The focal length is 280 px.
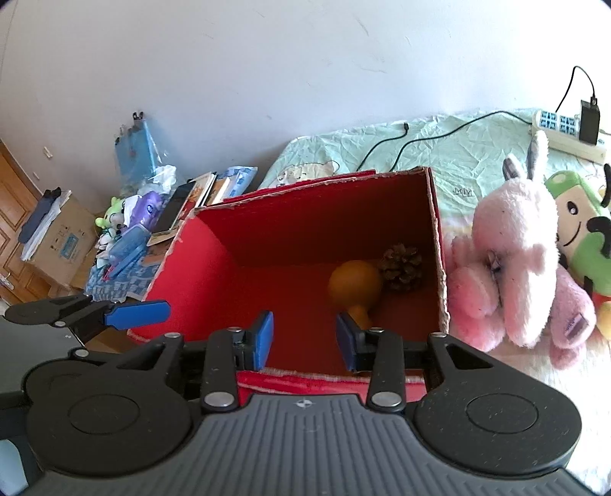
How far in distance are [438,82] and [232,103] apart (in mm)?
500

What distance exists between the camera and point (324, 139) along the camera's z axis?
0.629 m

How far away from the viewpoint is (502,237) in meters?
0.166

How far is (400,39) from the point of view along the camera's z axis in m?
0.424

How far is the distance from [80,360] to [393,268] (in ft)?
0.934

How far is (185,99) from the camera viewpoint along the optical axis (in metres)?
0.675

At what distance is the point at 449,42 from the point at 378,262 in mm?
459

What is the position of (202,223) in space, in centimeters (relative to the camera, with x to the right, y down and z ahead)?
(-13.9, -3.3, 37.2)

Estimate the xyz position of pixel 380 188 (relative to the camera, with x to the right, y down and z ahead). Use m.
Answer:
(0.074, -0.057, 0.268)

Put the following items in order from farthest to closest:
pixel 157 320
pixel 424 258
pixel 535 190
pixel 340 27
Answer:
pixel 340 27, pixel 424 258, pixel 157 320, pixel 535 190

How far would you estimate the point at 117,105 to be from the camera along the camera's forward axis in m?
0.733

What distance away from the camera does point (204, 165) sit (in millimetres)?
868

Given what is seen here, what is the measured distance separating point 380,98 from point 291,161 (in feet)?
0.810

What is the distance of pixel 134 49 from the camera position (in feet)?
1.825

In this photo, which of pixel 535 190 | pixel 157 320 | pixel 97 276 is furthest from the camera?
pixel 97 276

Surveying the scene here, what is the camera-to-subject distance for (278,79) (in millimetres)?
576

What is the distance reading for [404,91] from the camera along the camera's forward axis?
1.684 feet

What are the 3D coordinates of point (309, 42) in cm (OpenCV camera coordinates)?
(1.0, -42.9, 48.7)

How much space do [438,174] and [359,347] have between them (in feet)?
1.331

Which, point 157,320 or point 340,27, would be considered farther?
point 340,27

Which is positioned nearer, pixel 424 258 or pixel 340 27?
pixel 424 258

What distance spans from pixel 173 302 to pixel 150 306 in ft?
0.422

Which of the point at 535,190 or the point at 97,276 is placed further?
the point at 97,276
